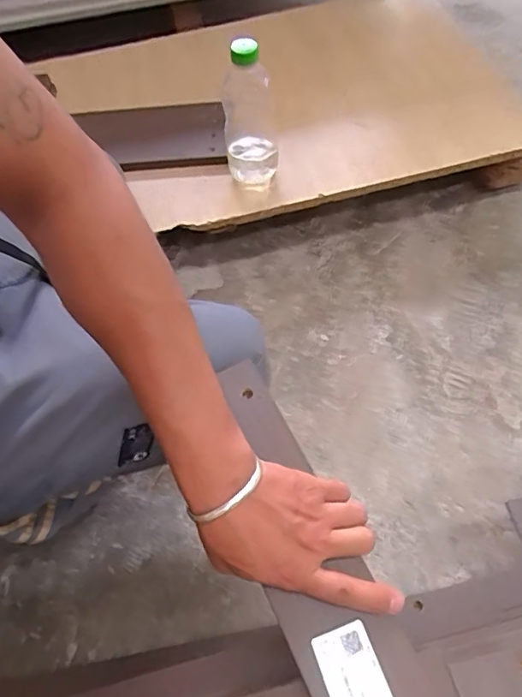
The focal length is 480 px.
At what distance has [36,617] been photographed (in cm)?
64.1

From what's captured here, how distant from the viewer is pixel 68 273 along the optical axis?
0.334 metres

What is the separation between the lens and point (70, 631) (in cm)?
63.7

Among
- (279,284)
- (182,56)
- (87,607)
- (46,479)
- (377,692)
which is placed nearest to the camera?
(377,692)

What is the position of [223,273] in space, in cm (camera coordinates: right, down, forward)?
(-6.8, -13.6, 87.7)

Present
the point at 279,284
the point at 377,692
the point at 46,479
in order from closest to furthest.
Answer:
1. the point at 377,692
2. the point at 46,479
3. the point at 279,284

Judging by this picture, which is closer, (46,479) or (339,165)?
(46,479)

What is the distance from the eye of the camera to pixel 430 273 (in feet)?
2.798

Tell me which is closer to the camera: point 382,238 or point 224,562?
point 224,562

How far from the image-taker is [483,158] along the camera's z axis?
2.660ft

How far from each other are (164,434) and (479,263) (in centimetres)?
72.2

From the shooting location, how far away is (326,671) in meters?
0.345

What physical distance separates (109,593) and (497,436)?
58.7cm

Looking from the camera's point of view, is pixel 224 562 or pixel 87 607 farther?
pixel 87 607

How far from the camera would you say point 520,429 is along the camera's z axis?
704 mm

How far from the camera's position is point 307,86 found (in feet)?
3.566

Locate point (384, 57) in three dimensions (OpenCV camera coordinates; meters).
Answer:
(0.243, -0.571, 0.950)

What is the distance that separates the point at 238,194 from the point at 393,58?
0.426 meters

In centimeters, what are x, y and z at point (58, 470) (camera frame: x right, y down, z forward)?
(-19.3, 11.6, 46.0)

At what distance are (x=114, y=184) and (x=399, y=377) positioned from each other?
55.4cm

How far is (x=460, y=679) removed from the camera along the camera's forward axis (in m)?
0.353

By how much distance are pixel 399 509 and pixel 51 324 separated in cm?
49.9

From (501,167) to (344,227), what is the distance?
0.303 m
